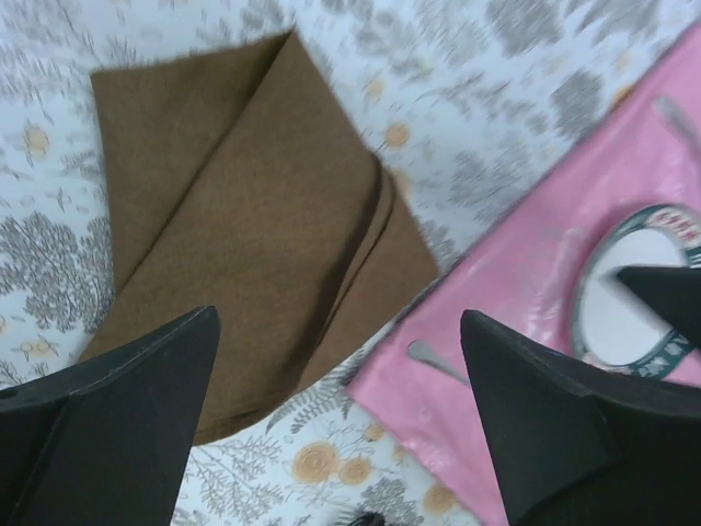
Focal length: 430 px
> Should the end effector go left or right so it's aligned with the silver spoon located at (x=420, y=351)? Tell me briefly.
Going by the photo, right.
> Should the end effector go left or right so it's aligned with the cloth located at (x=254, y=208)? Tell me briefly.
Going by the photo, left.
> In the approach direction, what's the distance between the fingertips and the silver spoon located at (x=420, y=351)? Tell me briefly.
Something like 100 mm.
